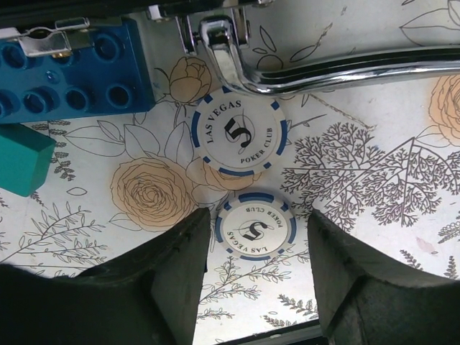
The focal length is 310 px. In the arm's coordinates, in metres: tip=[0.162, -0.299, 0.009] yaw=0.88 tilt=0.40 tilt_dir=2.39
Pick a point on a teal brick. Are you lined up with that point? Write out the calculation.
Teal brick: pixel (3, 152)
Where the gripper would land: (257, 213)
Gap right in the image ≈ -0.100 m
Gap up in the image ≈ 0.038 m
Image right, in the arm's axes = (cos(yaw), sin(yaw)) = (cos(0.88), sin(0.88)) = (0.637, 0.771)
Image up, in the arm's axes = (-sin(yaw), cos(yaw)) = (-0.771, 0.637)
Move = gap right * image right + gap up * image up = -0.100 * (0.637, 0.771) + 0.038 * (-0.771, 0.637) = (-0.093, -0.053) m
Target = tip + move = (0.162, -0.299) + (-0.093, -0.053) = (0.069, -0.352) m
Length of the move = sqrt((-0.093)^2 + (-0.053)^2) = 0.107 m
Lined up (within 0.02 m)? 0.107 >= 0.02, so no
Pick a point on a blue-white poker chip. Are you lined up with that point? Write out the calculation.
Blue-white poker chip: pixel (254, 229)
Where the gripper would land: (257, 213)
Gap right in the image ≈ -0.001 m
Gap up in the image ≈ -0.010 m
Image right, in the arm's axes = (cos(yaw), sin(yaw)) = (cos(0.88), sin(0.88)) = (0.637, 0.771)
Image up, in the arm's axes = (-sin(yaw), cos(yaw)) = (-0.771, 0.637)
Move = gap right * image right + gap up * image up = -0.001 * (0.637, 0.771) + (-0.010) * (-0.771, 0.637) = (0.007, -0.007) m
Target = tip + move = (0.162, -0.299) + (0.007, -0.007) = (0.169, -0.306) m
Length of the move = sqrt(0.007^2 + (-0.007)^2) = 0.010 m
Lined up (within 0.02 m)? 0.010 < 0.02, so yes
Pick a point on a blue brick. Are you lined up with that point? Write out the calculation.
Blue brick: pixel (93, 83)
Where the gripper would land: (257, 213)
Gap right in the image ≈ -0.058 m
Gap up in the image ≈ 0.064 m
Image right, in the arm's axes = (cos(yaw), sin(yaw)) = (cos(0.88), sin(0.88)) = (0.637, 0.771)
Image up, in the arm's axes = (-sin(yaw), cos(yaw)) = (-0.771, 0.637)
Move = gap right * image right + gap up * image up = -0.058 * (0.637, 0.771) + 0.064 * (-0.771, 0.637) = (-0.086, -0.004) m
Target = tip + move = (0.162, -0.299) + (-0.086, -0.004) = (0.076, -0.303) m
Length of the move = sqrt((-0.086)^2 + (-0.004)^2) = 0.086 m
Lined up (within 0.02 m)? 0.086 >= 0.02, so no
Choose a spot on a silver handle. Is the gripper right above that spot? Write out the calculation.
Silver handle: pixel (420, 62)
Where the gripper would land: (257, 213)
Gap right in the image ≈ 0.059 m
Gap up in the image ≈ 0.071 m
Image right, in the arm's axes = (cos(yaw), sin(yaw)) = (cos(0.88), sin(0.88)) = (0.637, 0.771)
Image up, in the arm's axes = (-sin(yaw), cos(yaw)) = (-0.771, 0.637)
Move = gap right * image right + gap up * image up = 0.059 * (0.637, 0.771) + 0.071 * (-0.771, 0.637) = (-0.017, 0.091) m
Target = tip + move = (0.162, -0.299) + (-0.017, 0.091) = (0.145, -0.208) m
Length of the move = sqrt((-0.017)^2 + 0.091^2) = 0.093 m
Lined up (within 0.02 m)? 0.093 >= 0.02, so no
